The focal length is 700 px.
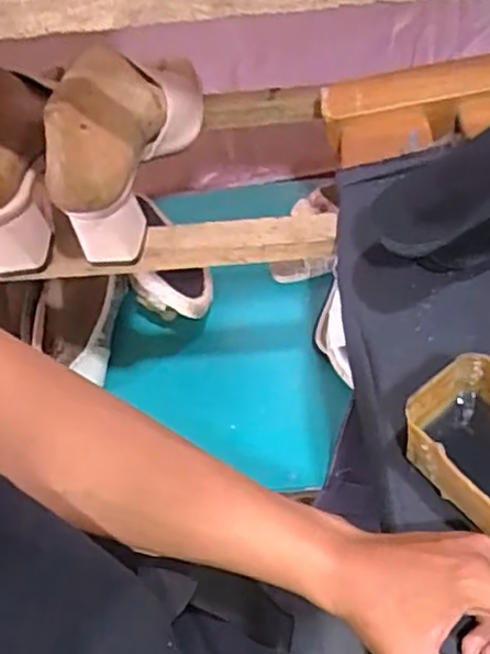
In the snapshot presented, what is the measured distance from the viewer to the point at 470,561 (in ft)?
1.155

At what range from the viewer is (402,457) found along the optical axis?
1.510ft

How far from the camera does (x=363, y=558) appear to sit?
1.263ft

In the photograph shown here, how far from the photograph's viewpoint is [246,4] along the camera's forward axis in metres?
0.472

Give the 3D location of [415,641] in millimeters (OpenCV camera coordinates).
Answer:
(92, 172, 352)

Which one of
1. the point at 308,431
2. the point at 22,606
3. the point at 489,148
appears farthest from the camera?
the point at 308,431

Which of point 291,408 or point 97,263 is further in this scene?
point 291,408

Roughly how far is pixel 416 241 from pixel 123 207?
24.8 cm

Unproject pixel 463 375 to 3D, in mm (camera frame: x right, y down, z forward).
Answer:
(138, 31, 429)

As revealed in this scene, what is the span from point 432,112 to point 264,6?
226 millimetres

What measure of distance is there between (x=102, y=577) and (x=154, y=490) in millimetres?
57

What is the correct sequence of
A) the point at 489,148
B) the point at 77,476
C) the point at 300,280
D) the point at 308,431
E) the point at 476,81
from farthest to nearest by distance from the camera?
the point at 300,280
the point at 308,431
the point at 476,81
the point at 489,148
the point at 77,476

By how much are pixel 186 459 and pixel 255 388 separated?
434mm

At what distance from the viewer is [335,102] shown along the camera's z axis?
65.4 cm

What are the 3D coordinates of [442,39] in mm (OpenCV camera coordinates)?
(261, -365, 952)

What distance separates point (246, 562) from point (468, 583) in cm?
12.3

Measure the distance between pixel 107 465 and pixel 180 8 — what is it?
0.935 ft

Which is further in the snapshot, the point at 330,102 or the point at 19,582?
the point at 330,102

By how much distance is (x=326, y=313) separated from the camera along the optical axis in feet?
2.636

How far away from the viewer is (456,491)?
39.9 cm

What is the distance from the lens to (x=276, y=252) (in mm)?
636

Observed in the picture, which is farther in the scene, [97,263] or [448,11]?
[448,11]

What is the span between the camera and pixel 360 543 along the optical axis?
1.299 feet
